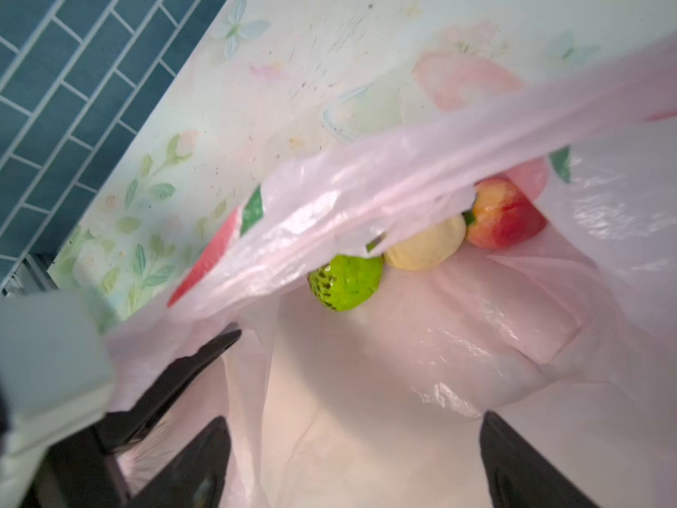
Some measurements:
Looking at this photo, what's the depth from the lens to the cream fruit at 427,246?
0.239 m
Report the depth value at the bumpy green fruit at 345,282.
0.256 m
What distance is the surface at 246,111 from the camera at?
0.435 m
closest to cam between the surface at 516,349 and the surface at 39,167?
The surface at 516,349
